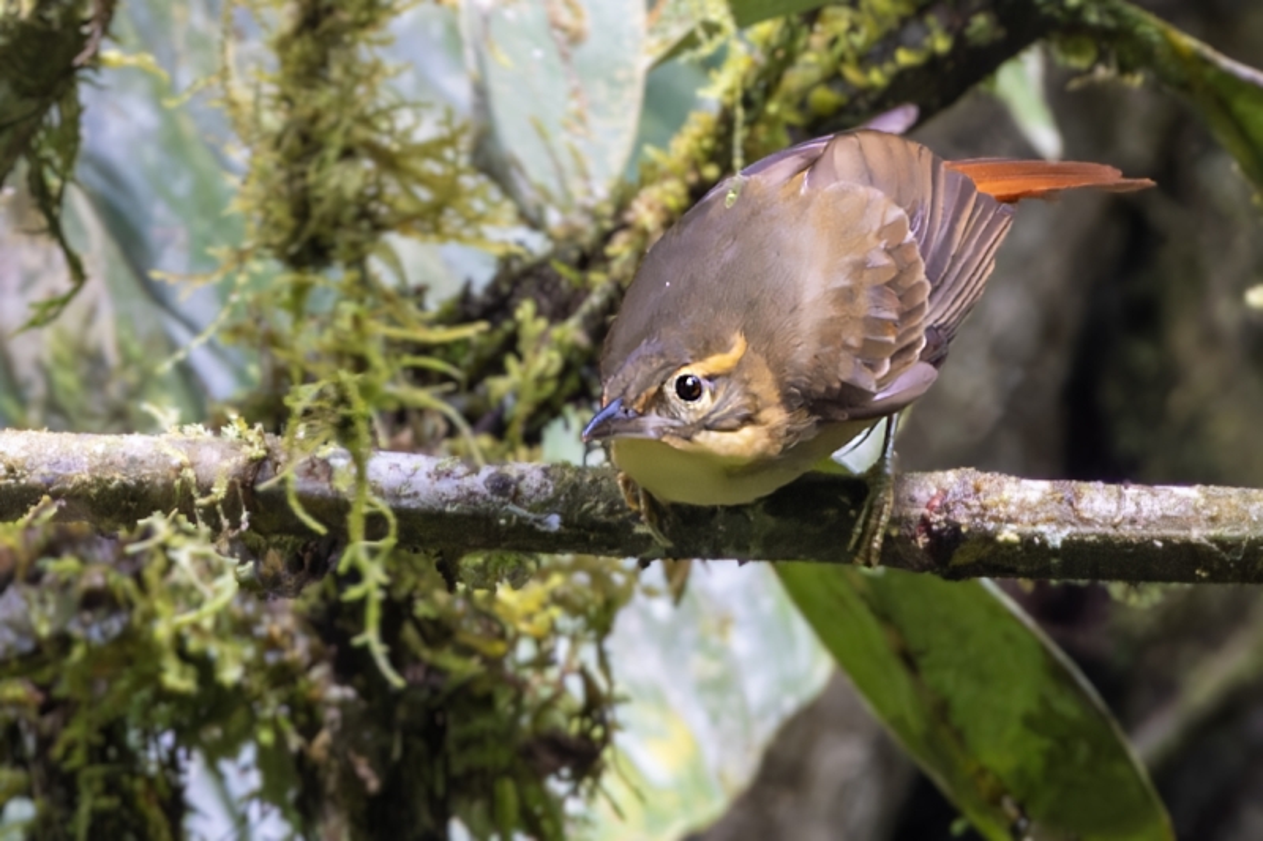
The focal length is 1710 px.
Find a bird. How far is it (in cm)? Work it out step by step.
Location: (805, 313)
Endpoints: (616, 464), (1071, 161)
Apparent size = sqrt((1071 - 616)**2 + (464 - 161)**2) = 547 px
Actual size ~ 10.5 cm
Distance from the camera = focal length * actual size / apparent size = 1710 * 10.5 / 547 = 32.8 cm
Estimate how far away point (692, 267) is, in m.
0.333
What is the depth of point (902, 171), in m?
0.357
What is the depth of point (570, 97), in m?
0.432
